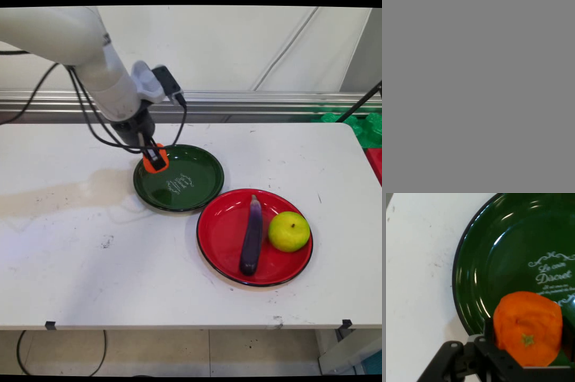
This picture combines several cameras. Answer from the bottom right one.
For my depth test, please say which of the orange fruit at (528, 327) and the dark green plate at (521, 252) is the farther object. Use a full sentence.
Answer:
Of the orange fruit at (528, 327) and the dark green plate at (521, 252), the one sitting further away is the dark green plate.
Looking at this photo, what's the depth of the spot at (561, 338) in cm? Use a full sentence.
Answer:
The depth of the spot at (561, 338) is 16.7 centimeters.
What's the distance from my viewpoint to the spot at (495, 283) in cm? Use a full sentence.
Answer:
By my estimate, the spot at (495, 283) is 29.7 centimeters from the camera.
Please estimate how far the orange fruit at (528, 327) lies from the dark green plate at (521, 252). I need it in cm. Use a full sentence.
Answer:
From the orange fruit at (528, 327) to the dark green plate at (521, 252) it is 14.8 centimeters.
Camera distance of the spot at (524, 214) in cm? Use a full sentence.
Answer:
From the viewpoint of this photo, the spot at (524, 214) is 28.6 centimeters away.
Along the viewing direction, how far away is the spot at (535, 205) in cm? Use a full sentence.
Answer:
The camera's distance to the spot at (535, 205) comes out to 28.2 centimeters.
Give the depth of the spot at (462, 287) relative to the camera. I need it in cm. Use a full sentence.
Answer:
The spot at (462, 287) sits 29.0 centimeters from the camera.
